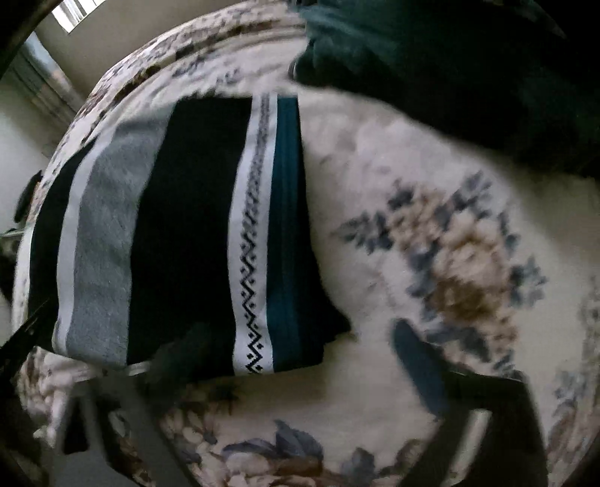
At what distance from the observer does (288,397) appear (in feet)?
0.34

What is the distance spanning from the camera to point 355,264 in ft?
0.39

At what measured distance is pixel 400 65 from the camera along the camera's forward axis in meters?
0.14

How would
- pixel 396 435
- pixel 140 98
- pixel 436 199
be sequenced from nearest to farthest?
1. pixel 396 435
2. pixel 436 199
3. pixel 140 98

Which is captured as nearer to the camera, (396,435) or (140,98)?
(396,435)

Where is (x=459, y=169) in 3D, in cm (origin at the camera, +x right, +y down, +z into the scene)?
(11.5, -5.6, 12.7)

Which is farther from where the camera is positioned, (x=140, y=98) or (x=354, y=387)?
(x=140, y=98)

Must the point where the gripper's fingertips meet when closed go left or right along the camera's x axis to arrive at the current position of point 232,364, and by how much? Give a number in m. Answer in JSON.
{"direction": "left", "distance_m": 0.029}

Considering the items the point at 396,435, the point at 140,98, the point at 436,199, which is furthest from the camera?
the point at 140,98

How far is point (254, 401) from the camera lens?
105 millimetres

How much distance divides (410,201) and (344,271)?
0.06 metres

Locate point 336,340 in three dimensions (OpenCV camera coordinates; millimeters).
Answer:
(20, 47, 111)

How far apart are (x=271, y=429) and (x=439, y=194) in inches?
6.78

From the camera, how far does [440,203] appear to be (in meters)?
0.12

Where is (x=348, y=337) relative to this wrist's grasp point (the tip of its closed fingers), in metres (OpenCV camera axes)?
(0.025, 0.009, -0.019)

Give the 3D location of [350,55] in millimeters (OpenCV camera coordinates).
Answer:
(51, -187, 160)

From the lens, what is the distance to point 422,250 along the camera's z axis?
0.383ft

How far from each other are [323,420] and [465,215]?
0.482ft

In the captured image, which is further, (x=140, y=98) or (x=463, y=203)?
(x=140, y=98)

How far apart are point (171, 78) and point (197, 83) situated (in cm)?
14.5

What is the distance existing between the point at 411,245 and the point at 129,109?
704 mm

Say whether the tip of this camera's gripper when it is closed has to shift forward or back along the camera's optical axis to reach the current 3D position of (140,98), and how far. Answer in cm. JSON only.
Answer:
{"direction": "forward", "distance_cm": 29.2}

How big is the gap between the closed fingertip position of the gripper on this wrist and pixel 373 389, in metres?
0.06

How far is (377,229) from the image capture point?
124 mm

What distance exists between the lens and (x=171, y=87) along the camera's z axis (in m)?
0.40

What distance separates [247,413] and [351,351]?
0.07m

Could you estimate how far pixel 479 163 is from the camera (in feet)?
0.41
